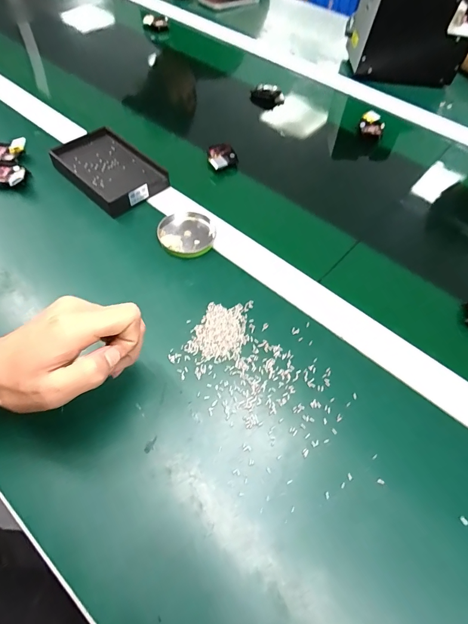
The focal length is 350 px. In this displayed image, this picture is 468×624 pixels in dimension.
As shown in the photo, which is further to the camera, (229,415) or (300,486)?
(229,415)

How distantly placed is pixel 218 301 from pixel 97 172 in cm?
24.1

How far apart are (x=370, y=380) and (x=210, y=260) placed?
0.682 feet

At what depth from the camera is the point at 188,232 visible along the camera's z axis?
411mm

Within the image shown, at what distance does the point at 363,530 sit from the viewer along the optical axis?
256 mm

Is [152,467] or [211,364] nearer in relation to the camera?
[152,467]

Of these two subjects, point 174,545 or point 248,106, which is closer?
point 174,545

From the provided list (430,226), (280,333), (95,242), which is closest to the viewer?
(280,333)

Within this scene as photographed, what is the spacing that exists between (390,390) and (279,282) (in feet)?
0.499

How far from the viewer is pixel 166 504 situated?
0.836ft

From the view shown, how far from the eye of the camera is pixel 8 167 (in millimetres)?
445

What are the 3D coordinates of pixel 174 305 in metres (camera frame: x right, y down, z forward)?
(-0.062, -0.005, 0.352)

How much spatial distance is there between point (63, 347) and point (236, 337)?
16.4 centimetres

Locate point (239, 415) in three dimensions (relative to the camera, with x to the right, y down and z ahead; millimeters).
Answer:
(4, 91, 295)

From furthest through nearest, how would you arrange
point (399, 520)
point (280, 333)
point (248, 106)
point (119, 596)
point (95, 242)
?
1. point (248, 106)
2. point (95, 242)
3. point (280, 333)
4. point (399, 520)
5. point (119, 596)

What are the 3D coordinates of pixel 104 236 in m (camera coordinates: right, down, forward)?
(-0.149, -0.084, 0.401)

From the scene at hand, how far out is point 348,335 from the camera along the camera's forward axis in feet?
1.136

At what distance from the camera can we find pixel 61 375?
211 millimetres

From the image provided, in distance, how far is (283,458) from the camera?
10.97 inches

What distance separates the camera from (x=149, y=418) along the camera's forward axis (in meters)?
0.289

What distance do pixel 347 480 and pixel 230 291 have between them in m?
0.206

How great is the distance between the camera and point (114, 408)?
0.294 m

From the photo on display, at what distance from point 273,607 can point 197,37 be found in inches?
38.96
